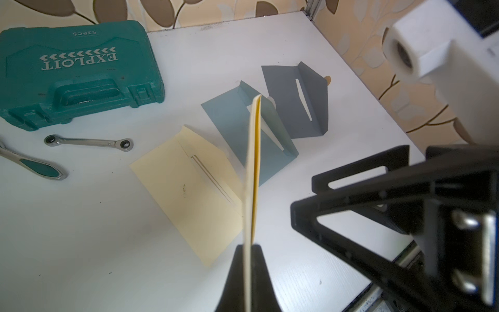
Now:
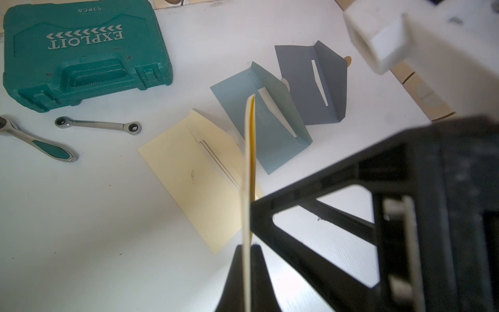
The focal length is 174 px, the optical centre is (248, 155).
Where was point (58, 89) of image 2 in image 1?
[50, 108]
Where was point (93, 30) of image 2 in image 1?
[88, 52]
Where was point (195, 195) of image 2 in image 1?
[186, 209]
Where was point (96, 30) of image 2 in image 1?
[90, 52]
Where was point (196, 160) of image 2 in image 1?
[188, 174]
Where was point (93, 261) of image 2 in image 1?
[81, 282]
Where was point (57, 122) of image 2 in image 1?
[46, 141]
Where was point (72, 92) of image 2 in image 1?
[64, 111]
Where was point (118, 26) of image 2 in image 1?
[112, 49]
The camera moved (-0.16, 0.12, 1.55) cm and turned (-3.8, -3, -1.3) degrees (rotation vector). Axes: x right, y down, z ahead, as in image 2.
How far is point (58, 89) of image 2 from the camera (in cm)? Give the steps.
In image 1: (50, 108)
Lens distortion: small
Corrected for the turn = (50, 108) rotated by (3.8, 3, 1.3) degrees = (67, 94)
Shift in x = 67 - 58 = 9 px, too small to triangulate
Estimated depth ≈ 28.0 cm
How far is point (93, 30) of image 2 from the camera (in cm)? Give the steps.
In image 1: (88, 52)
Lens distortion: small, but non-square pixels can throw off triangulation
Estimated depth ≈ 31.8 cm
